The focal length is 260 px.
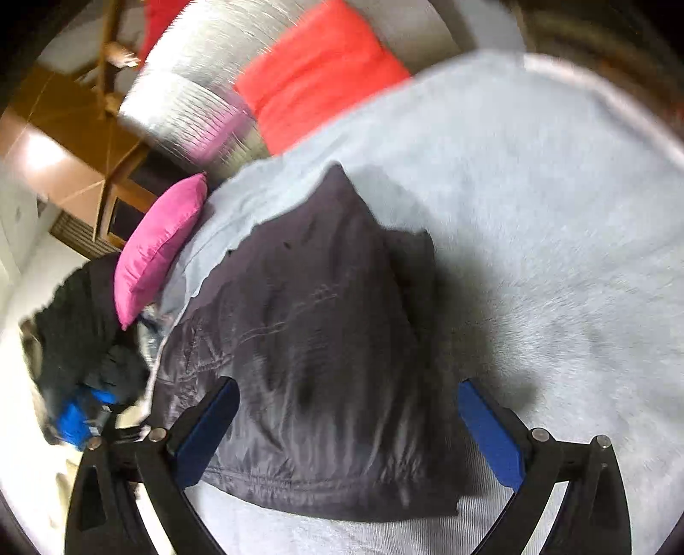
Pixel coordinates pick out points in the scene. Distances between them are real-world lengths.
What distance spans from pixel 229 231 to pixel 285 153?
201 mm

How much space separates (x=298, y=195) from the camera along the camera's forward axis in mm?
387

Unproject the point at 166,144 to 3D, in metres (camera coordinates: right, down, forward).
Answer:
(-0.669, -0.573, 0.679)

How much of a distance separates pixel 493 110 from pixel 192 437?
36.6 cm

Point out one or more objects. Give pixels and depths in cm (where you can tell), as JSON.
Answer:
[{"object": "pink pillow", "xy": [157, 247], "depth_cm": 44.4}, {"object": "jacket", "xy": [308, 341]}, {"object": "blanket", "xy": [534, 213], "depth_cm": 15.3}, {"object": "red cushion", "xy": [316, 68]}]

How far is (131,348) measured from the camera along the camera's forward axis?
2.030 feet

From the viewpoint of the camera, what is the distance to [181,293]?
55.3cm

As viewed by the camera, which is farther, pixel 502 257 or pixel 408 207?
pixel 408 207

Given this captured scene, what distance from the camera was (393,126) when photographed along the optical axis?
1.007 ft

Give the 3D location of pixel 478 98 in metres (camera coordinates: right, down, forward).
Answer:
(0.163, -0.251, 0.229)

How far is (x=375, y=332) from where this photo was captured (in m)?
0.151

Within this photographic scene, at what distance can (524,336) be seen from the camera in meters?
0.136

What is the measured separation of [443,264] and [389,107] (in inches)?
12.74

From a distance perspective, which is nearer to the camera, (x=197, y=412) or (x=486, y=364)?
(x=197, y=412)

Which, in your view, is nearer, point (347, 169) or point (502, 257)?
point (502, 257)

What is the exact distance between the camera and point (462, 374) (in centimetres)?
15.1

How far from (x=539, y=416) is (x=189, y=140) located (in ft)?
3.601

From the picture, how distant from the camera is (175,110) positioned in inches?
22.33
